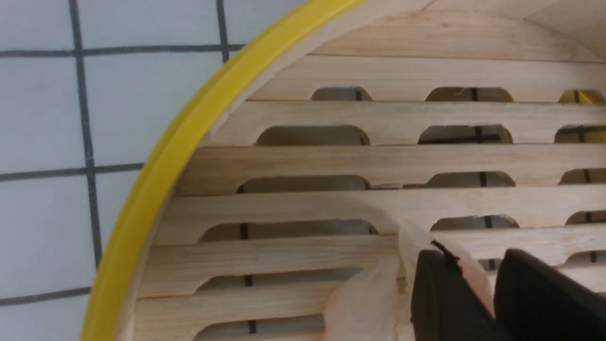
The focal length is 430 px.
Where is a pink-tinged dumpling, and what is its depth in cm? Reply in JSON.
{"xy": [362, 302], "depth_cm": 13.6}
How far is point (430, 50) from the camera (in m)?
0.138
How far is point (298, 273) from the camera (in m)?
0.135
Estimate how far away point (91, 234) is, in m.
0.152
